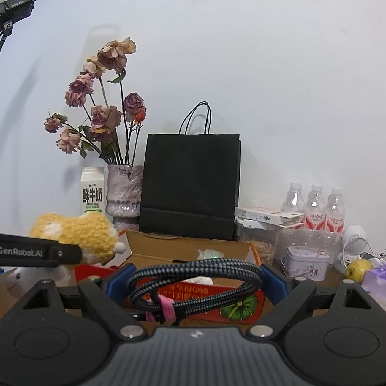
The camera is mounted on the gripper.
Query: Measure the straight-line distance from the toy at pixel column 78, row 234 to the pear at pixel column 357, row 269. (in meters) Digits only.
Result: 0.542
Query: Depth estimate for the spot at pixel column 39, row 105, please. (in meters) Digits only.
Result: 0.869
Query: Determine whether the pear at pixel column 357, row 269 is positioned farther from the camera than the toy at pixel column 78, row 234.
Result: Yep
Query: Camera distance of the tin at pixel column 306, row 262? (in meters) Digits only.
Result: 0.452
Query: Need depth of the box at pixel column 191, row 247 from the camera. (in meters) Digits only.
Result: 0.534
